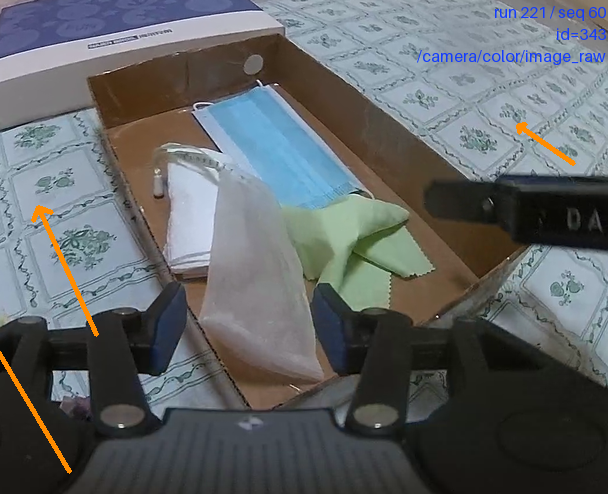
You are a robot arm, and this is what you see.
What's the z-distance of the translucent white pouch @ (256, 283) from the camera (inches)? 9.5 inches
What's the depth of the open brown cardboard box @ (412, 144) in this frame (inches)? 13.0 inches
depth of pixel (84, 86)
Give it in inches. 15.2 inches
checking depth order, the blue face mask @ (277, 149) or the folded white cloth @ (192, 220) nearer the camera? the folded white cloth
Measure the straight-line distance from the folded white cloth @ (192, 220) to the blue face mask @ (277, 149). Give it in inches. 5.0 inches
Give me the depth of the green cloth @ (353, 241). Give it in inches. 10.7 inches
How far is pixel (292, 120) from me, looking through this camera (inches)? 16.3 inches
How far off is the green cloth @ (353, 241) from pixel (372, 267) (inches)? 2.1 inches
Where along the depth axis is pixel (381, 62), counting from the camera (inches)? 21.0 inches
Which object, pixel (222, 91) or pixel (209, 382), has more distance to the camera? pixel (222, 91)
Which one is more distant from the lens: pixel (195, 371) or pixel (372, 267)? pixel (372, 267)
